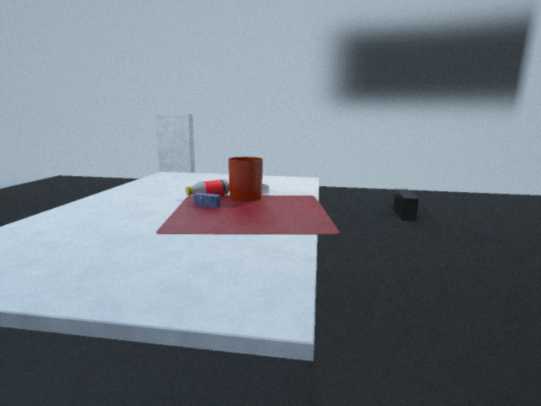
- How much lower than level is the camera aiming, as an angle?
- ~14°
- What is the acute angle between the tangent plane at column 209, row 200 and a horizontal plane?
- ~89°
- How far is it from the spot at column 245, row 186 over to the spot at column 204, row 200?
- ~14.1 cm
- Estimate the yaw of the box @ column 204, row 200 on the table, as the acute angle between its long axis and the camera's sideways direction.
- ~22°
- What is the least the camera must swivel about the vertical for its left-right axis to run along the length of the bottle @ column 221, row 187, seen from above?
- ~33°
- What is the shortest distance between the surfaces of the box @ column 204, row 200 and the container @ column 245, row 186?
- ~7.8 cm
